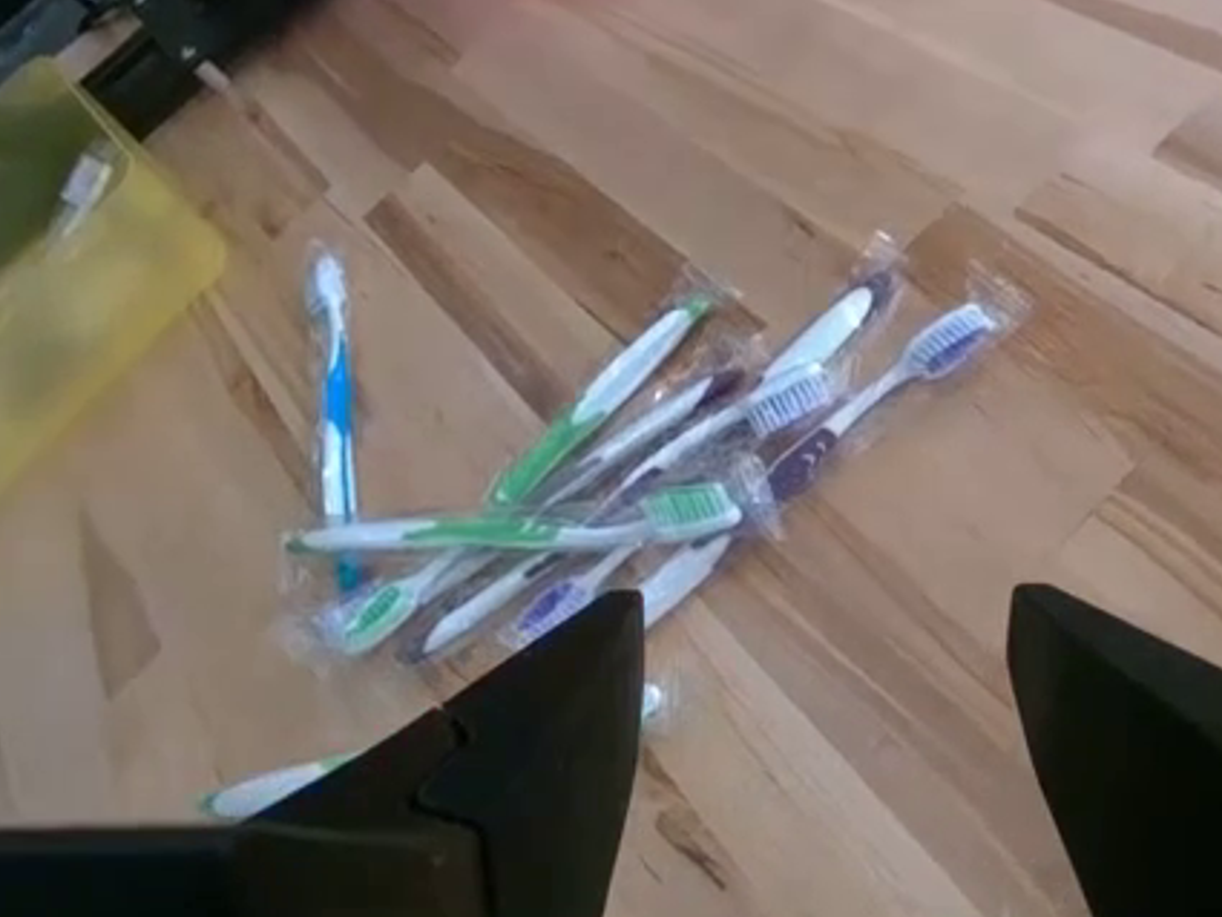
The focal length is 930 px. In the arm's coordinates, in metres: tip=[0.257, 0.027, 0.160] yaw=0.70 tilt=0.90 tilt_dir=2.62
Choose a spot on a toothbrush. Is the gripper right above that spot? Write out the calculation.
Toothbrush: pixel (323, 268)
Going straight down, the gripper lands at: (1043, 795)
Gap right in the image: about -0.307 m
Gap up in the image: about 0.258 m
Image right, in the arm's axes = (cos(yaw), sin(yaw)) = (cos(0.70), sin(0.70)) = (0.765, 0.644)
Image up, in the arm's axes = (-sin(yaw), cos(yaw)) = (-0.644, 0.765)
Move = gap right * image right + gap up * image up = -0.307 * (0.765, 0.644) + 0.258 * (-0.644, 0.765) = (-0.401, 0.000) m
Target = tip + move = (0.257, 0.027) + (-0.401, 0.000) = (-0.144, 0.027) m
Distance to move = sqrt((-0.401)^2 + 0.000^2) = 0.401 m
Lined up (within 0.02 m)? 0.401 >= 0.02, so no
